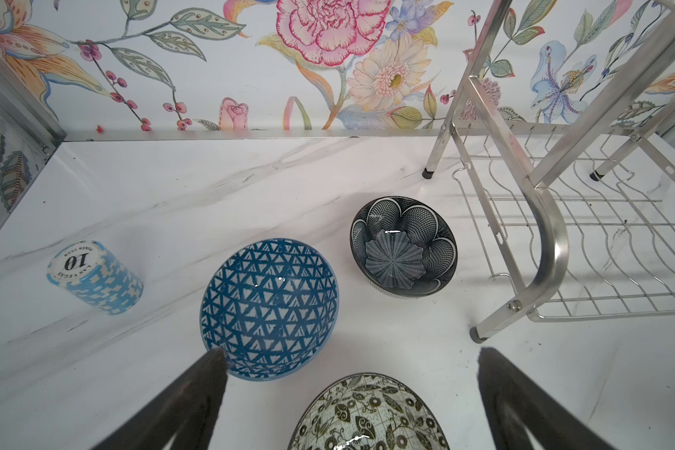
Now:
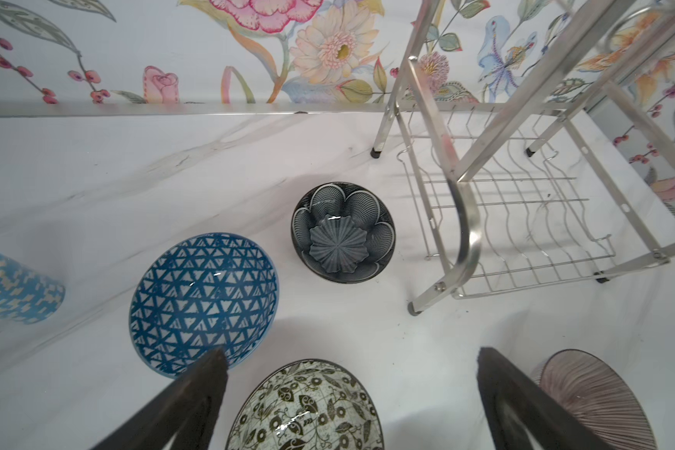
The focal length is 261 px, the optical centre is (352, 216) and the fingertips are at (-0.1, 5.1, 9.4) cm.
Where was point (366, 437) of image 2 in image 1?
out of view
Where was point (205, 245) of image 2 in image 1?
[269, 250]
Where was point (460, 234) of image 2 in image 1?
[541, 245]
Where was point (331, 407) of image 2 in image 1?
[390, 434]
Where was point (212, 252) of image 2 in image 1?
[274, 257]
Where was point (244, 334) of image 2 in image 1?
[301, 343]
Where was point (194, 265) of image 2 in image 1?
[257, 270]
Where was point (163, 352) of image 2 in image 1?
[227, 350]
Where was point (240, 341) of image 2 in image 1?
[297, 349]
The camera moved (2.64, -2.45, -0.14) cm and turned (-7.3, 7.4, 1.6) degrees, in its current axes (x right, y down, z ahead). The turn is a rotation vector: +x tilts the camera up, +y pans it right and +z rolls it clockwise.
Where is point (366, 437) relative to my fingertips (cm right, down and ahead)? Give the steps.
Match in image 1: out of view, so can't triangulate
Depth ≈ 21.7 cm
Right of the camera ≈ 1.2 cm
Down from the camera ≈ 17.2 cm
From the fingertips = (right, down, depth) − fingertips = (1.2, 17.2, 21.7) − (-0.1, 5.1, 9.4) = (1.3, 12.1, 12.3) cm
Between the fingers? no
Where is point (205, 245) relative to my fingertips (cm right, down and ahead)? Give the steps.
Match in image 1: (269, 250)
Lens distortion: small
With the camera's turn undone = (269, 250) rotated by (7.3, -7.4, -1.6) degrees = (232, 220)
Shift in x = 232 − 205 = 27 px
Pixels from centre = 232 − 352 = -120 px
Depth = (focal length × move right − pixels from centre × move ahead) / shift = (261 × 2.64 − (-120) × (-0.14)) / 27 = (689.04 − 16.8) / 27 = 672.24 / 27 = 24.9 cm
Right of the camera ≈ -14.1 cm
Down from the camera ≈ 2.6 cm
From the fingertips = (right, down, depth) − fingertips = (-14.1, 2.6, 24.9) − (-0.1, 5.1, 9.4) = (-14.0, -2.5, 15.5) cm
Between the fingers? no
